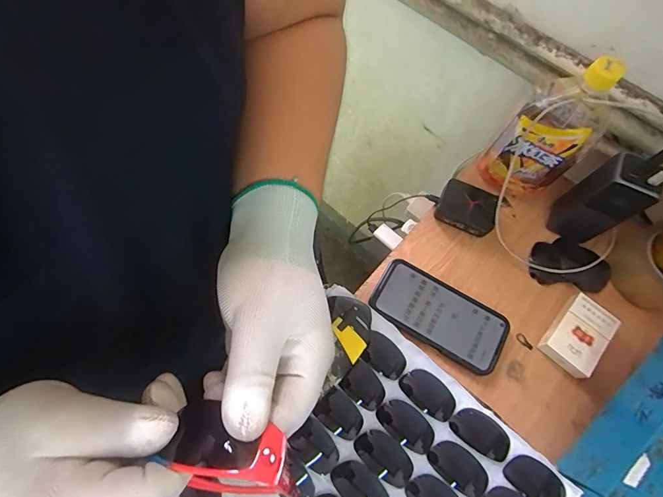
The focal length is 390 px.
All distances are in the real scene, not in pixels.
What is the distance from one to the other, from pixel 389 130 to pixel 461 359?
513 millimetres

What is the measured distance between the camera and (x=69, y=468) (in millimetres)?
173

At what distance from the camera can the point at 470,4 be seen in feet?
1.681

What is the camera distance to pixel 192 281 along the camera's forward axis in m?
0.267

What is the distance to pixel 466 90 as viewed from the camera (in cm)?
62.0

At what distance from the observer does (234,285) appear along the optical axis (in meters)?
0.205

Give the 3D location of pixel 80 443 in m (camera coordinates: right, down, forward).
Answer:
(-0.119, 0.092, 0.176)

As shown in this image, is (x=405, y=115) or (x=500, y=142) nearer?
(x=500, y=142)

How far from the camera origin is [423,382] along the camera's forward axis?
405mm

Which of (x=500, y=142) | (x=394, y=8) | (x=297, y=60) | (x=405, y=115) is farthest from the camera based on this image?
(x=405, y=115)

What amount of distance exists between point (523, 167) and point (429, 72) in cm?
23.3

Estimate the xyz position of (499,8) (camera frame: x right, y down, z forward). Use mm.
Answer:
(205, -296, 499)

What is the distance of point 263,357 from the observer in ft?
0.640

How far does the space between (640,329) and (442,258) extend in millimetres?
270

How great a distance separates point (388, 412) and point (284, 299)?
0.253 metres

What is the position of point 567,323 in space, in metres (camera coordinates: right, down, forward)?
(0.287, 0.092, 0.501)

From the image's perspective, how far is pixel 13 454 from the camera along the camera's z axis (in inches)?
6.64

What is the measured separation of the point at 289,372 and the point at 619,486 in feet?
1.169

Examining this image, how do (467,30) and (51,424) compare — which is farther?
(467,30)

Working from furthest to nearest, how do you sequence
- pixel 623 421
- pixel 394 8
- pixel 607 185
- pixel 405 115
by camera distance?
pixel 405 115
pixel 394 8
pixel 607 185
pixel 623 421

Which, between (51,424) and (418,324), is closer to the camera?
(51,424)

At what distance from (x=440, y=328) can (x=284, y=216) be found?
1.070 feet

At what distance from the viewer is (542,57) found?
501 millimetres
